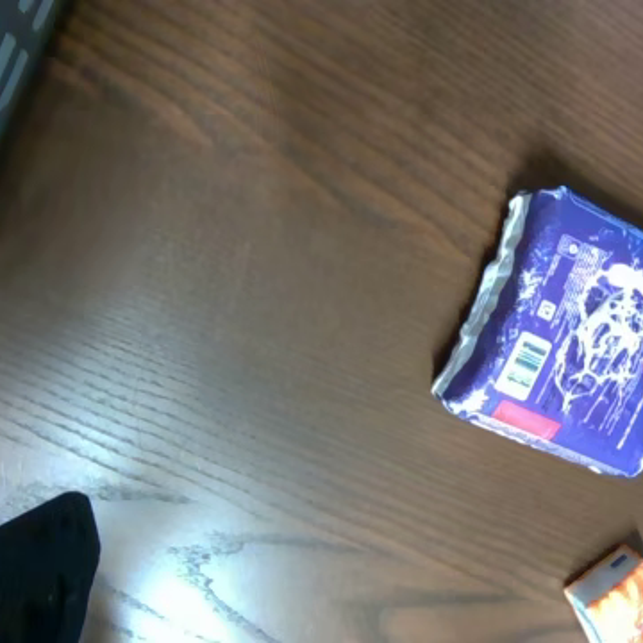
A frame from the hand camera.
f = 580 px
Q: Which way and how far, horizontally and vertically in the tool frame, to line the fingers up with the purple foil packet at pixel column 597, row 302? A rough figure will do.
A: 12 cm right, 5 cm down
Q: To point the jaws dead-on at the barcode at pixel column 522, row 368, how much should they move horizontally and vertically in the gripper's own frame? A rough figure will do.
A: 8 cm right, 8 cm down
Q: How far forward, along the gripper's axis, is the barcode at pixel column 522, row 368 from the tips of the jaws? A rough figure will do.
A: 19 cm
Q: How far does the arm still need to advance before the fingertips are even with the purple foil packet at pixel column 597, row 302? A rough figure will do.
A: 20 cm
